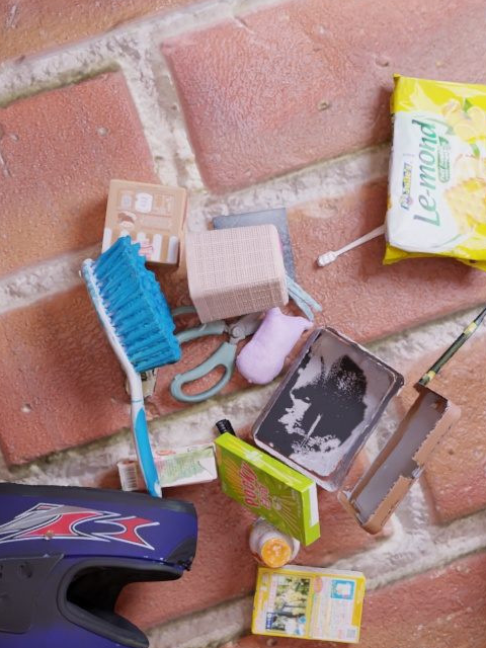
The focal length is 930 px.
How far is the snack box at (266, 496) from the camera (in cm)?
113.0
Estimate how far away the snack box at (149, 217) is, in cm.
116.1
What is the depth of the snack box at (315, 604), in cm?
119.7
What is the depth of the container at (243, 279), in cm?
112.2
